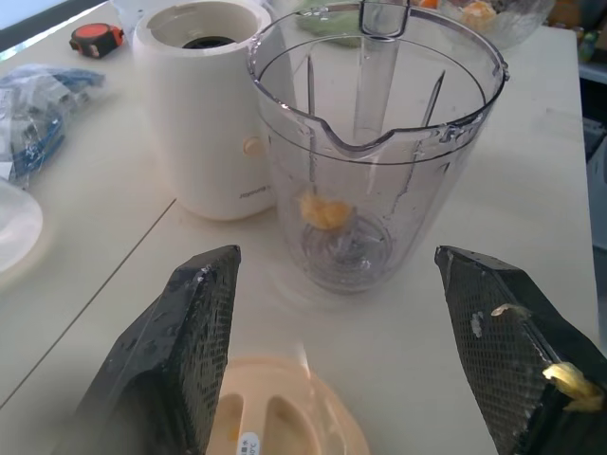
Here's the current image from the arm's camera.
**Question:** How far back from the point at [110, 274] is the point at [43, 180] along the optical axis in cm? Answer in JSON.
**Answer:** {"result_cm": 6.3}

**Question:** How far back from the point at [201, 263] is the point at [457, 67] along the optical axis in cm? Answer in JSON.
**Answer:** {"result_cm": 12.8}

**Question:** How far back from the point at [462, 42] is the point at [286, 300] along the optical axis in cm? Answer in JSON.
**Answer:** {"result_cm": 9.8}

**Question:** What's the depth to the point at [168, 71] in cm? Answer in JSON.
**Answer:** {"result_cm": 24.7}

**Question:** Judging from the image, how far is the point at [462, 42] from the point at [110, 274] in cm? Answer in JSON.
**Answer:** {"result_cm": 30.7}

